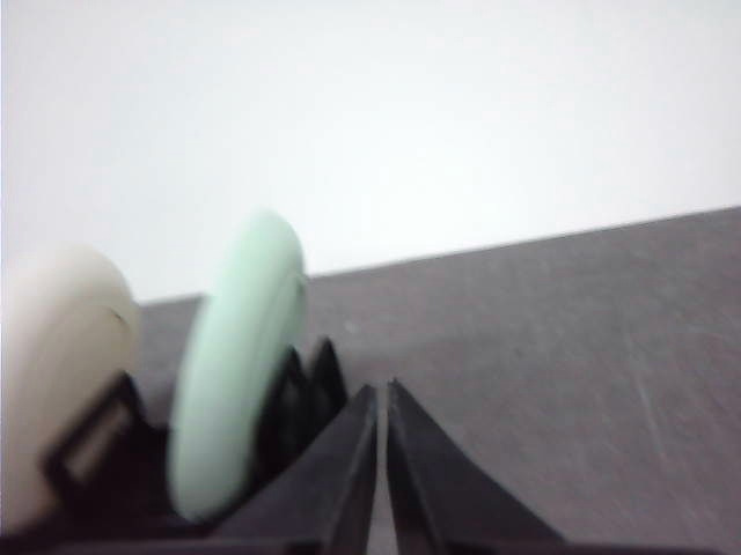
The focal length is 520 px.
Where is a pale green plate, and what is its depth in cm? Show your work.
Pixel: (248, 324)
Edge pixels: (182, 516), (282, 220)
Span in the image = √((282 - 182)² + (516 - 220)²) = 312 px
Actual span ≈ 18.0 cm
Depth = focal length · actual span / span in the image = 520 · 18.0 / 312 = 30.0 cm
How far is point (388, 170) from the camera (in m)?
0.714
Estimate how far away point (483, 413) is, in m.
0.404
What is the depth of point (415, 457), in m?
0.089
